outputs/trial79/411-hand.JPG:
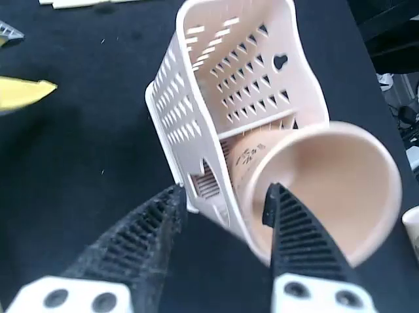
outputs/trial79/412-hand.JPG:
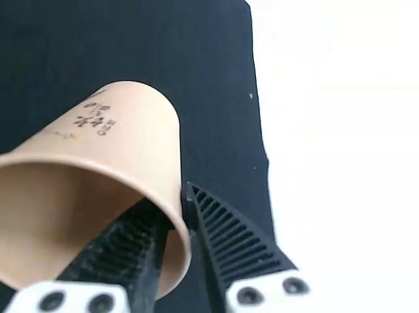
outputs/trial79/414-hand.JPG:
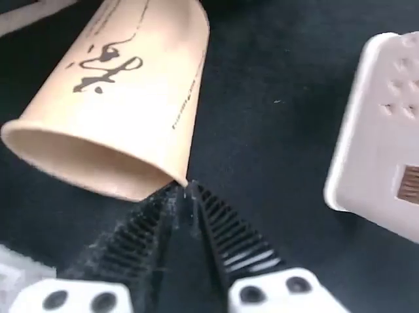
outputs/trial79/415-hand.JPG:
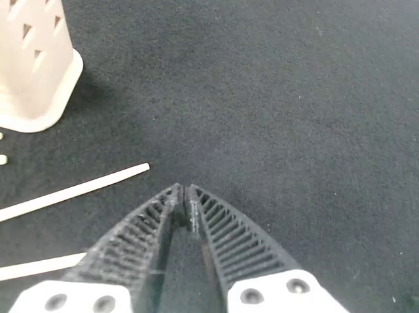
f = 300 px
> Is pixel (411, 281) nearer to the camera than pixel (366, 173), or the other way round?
pixel (411, 281)
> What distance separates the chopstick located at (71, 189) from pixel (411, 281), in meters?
I'd say 0.212 meters.
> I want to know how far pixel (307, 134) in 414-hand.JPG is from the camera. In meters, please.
Estimated at 0.237 meters.
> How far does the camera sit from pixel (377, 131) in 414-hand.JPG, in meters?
It's about 0.217 meters away.
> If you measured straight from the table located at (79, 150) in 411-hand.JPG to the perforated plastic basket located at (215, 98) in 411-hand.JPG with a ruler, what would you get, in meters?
It's about 0.146 meters.
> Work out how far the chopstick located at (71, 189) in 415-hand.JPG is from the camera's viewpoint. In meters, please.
The chopstick located at (71, 189) in 415-hand.JPG sits about 0.173 meters away.
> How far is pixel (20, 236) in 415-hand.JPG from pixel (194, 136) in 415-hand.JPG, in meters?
Straight line: 0.115 meters.
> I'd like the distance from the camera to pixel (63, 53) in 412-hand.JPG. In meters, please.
Pixel (63, 53) in 412-hand.JPG sits about 0.203 meters away.
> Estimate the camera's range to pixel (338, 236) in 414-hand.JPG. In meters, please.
I'd estimate 0.257 meters.
